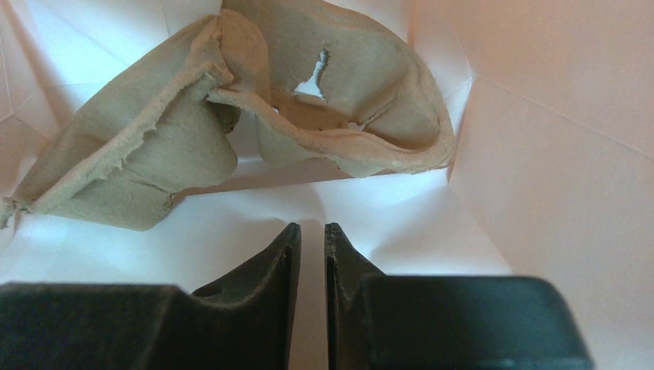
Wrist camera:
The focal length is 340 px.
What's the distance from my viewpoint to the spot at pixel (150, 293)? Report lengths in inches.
1.3
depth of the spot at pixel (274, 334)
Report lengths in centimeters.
7.7
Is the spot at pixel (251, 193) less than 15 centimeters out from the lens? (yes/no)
no
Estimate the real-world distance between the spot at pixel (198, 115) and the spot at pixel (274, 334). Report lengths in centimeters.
9.1
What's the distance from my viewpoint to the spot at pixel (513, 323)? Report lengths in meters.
0.031
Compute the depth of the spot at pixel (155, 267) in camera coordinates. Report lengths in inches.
6.9
